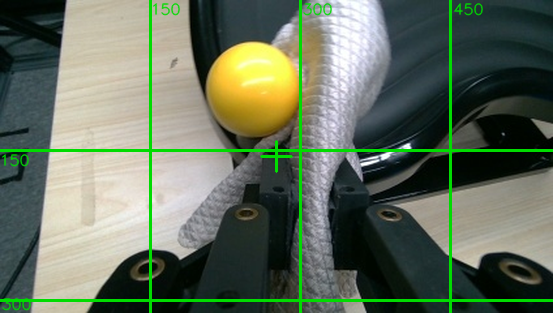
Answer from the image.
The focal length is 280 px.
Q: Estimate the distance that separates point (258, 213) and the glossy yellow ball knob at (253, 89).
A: Approx. 3.9 cm.
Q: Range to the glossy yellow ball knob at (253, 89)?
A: Approx. 8.9 cm.
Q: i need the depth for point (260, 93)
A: Approx. 8.9 cm.
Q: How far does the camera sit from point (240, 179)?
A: Approx. 11.2 cm.
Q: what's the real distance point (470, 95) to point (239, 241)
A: Approx. 12.7 cm.
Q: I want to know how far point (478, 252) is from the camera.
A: Approx. 20.7 cm.
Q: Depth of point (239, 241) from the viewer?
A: Approx. 6.2 cm.
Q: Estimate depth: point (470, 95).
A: Approx. 12.9 cm.
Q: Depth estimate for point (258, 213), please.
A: Approx. 7.3 cm.
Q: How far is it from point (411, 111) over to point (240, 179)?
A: Approx. 8.1 cm.
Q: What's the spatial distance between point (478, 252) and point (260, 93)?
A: Approx. 21.4 cm.
